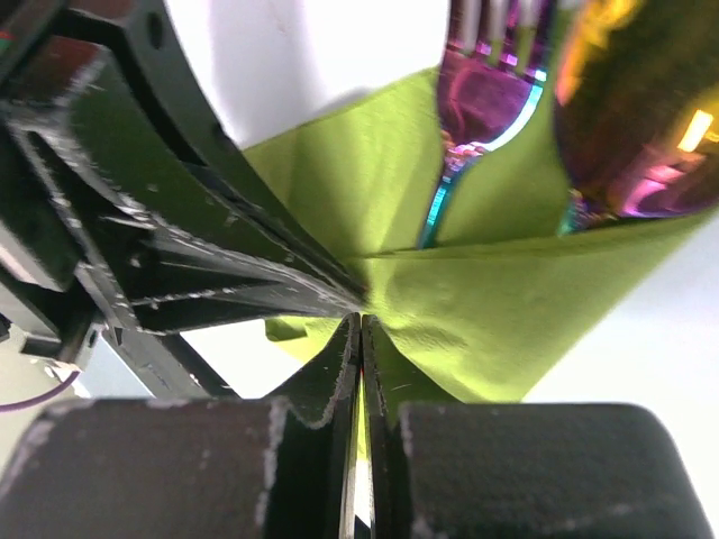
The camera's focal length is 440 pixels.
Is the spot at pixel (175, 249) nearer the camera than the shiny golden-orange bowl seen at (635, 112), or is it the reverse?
the shiny golden-orange bowl seen at (635, 112)
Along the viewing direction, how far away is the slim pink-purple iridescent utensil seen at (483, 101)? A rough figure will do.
The camera is 4 inches from the slim pink-purple iridescent utensil seen at (483, 101).
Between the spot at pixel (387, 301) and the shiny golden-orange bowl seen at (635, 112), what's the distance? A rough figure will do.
Straight line: 4 inches.
